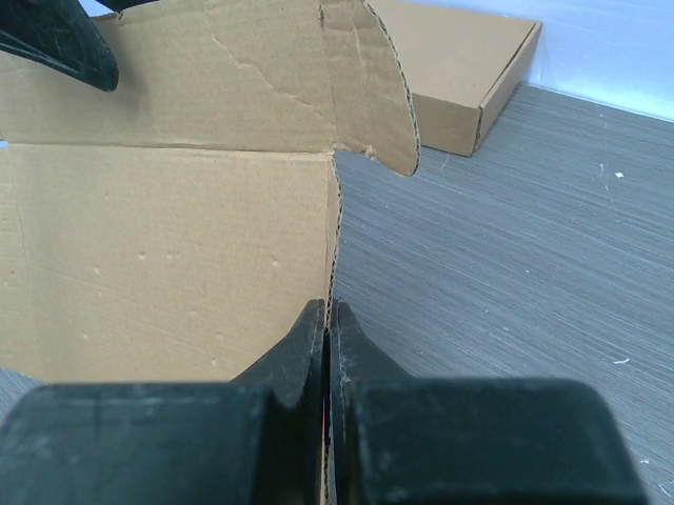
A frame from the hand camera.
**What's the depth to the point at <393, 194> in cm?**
Approximately 45.5 cm

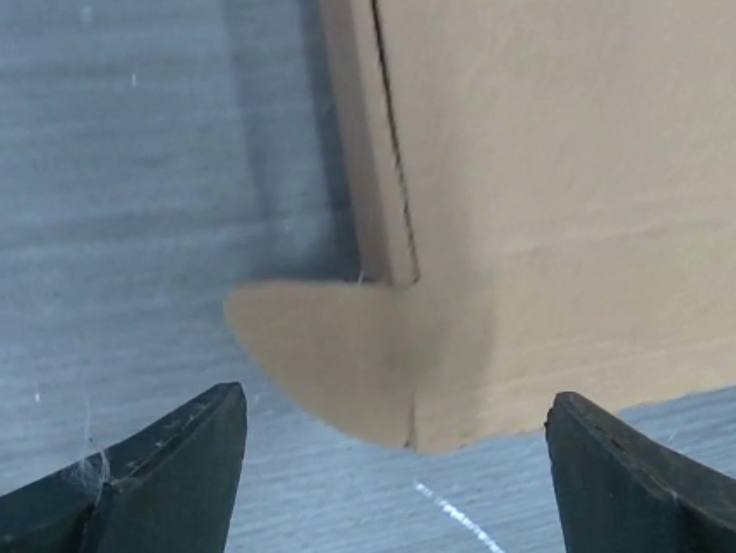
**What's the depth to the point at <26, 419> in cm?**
Approximately 21.4 cm

